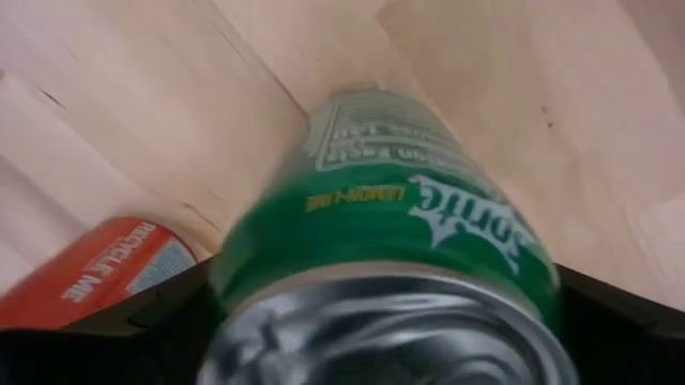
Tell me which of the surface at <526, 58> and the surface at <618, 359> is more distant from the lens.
the surface at <526, 58>

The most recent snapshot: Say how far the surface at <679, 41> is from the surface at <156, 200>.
approximately 0.235 m

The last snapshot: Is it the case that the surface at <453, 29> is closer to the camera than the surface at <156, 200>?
yes

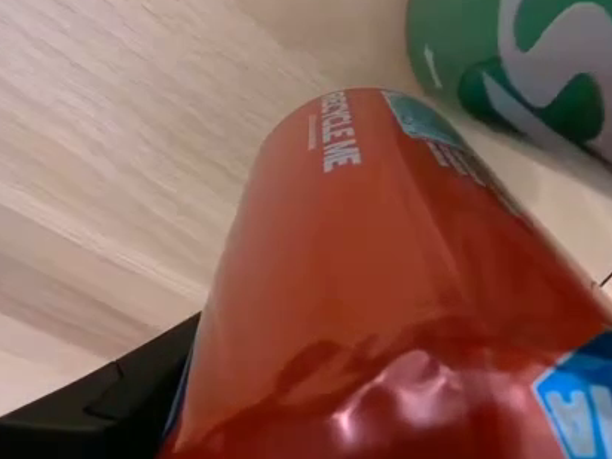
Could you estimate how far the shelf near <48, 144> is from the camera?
approximately 0.154 m

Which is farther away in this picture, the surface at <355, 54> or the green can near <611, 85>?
the surface at <355, 54>

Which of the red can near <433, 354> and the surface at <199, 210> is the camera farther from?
the surface at <199, 210>

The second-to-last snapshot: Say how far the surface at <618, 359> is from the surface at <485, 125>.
approximately 0.106 m

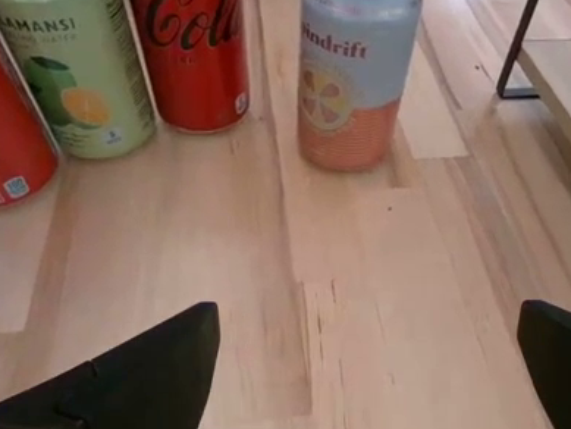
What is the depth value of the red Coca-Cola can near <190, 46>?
approximately 0.286 m

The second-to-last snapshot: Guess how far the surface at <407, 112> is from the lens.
approximately 0.108 m

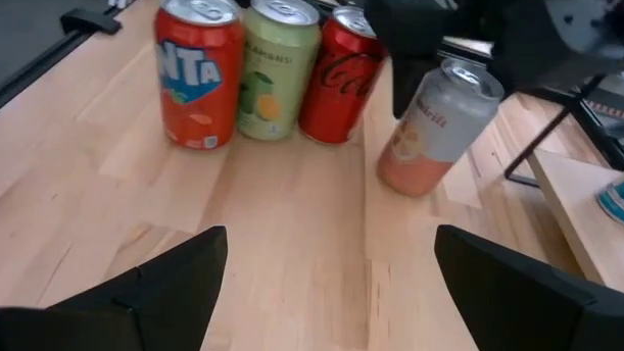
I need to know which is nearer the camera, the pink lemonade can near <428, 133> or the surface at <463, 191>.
the pink lemonade can near <428, 133>

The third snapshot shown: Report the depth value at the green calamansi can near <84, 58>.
approximately 0.268 m

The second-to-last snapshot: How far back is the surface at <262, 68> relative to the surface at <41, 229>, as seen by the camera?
approximately 0.106 m

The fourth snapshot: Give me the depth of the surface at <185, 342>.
approximately 0.077 m

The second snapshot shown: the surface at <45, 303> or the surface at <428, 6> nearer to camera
the surface at <428, 6>

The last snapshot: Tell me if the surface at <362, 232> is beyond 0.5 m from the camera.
no

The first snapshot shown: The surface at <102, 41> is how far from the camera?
approximately 0.145 m

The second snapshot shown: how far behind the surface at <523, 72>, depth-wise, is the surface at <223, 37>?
approximately 0.070 m

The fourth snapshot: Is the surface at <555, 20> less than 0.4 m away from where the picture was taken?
yes

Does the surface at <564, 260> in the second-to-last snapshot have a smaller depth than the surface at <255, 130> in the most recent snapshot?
yes

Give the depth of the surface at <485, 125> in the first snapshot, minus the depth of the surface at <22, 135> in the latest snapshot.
-0.120 m

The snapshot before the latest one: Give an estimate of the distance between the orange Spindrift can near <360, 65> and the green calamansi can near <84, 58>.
approximately 0.148 m

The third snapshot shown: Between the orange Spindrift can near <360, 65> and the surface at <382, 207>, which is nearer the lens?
the orange Spindrift can near <360, 65>

